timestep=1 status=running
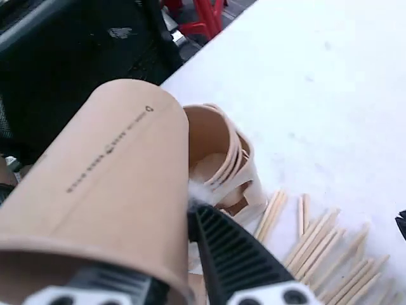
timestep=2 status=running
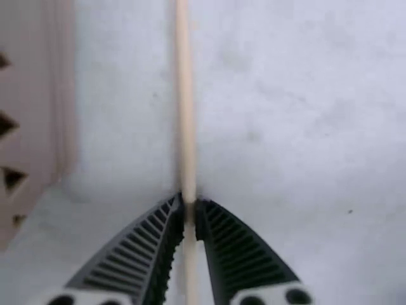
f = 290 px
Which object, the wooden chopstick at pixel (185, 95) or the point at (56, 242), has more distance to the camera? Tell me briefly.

Looks like the point at (56, 242).

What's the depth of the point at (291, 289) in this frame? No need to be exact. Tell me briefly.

Roughly 3 inches.

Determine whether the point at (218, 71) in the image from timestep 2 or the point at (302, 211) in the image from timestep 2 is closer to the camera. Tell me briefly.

The point at (218, 71) in the image from timestep 2, by the look of it.

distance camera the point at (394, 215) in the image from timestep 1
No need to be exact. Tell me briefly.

Roughly 12 inches from the viewpoint.

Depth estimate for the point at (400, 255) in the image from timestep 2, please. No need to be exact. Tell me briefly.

It's about 6 inches away.

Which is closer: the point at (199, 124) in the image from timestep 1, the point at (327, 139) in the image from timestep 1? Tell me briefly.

That would be the point at (199, 124) in the image from timestep 1.

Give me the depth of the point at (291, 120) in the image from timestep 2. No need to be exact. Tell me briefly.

The depth is 4 inches.

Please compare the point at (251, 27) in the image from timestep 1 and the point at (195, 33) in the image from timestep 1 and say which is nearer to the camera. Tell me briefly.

The point at (251, 27) in the image from timestep 1, it seems.

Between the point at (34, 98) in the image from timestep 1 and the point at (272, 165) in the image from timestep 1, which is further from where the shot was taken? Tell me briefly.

The point at (34, 98) in the image from timestep 1 is further away.

